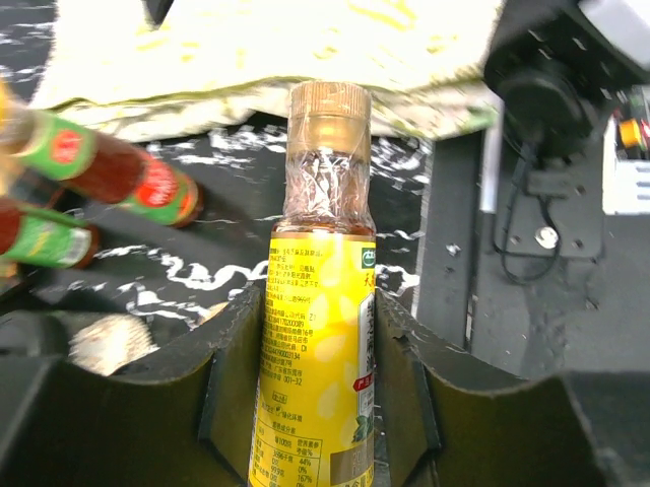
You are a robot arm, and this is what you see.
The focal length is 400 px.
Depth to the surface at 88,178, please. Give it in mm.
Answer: Approximately 277 millimeters.
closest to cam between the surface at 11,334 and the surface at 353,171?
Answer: The surface at 353,171.
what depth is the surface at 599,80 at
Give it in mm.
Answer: Approximately 185 millimeters.
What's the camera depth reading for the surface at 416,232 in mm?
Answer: Approximately 320 millimeters.
